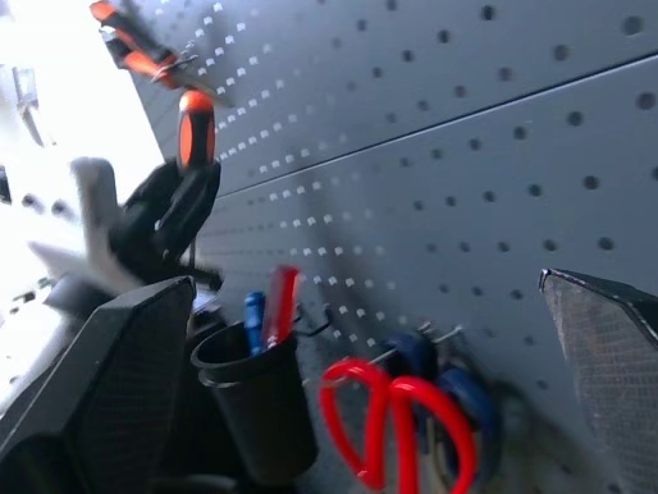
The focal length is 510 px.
Out of the surface at 330,142 and the surface at 78,357, closest to the camera is the surface at 78,357.
For the surface at 114,234 versus the surface at 127,339, closer to the camera is the surface at 127,339.
Measured point to point, the surface at 330,142 and the surface at 593,348 are 27.5 centimeters apart.
The distance separating the surface at 242,239 and the surface at 127,339 is roughly 47.8 centimeters.
